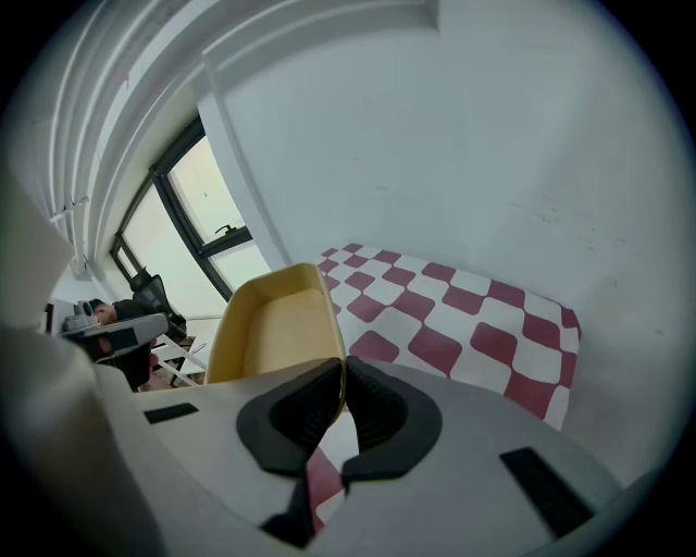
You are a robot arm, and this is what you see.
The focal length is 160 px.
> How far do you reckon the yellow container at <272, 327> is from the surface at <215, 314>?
I get 225.0 cm.
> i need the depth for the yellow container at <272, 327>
It's roughly 17.1 cm from the lens.
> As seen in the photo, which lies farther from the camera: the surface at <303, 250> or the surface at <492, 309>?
That would be the surface at <303, 250>.
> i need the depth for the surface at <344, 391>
9.5 cm or so.
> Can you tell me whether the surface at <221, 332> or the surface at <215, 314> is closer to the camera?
The surface at <221, 332>.
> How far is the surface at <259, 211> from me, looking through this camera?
Roughly 66.9 cm from the viewpoint.
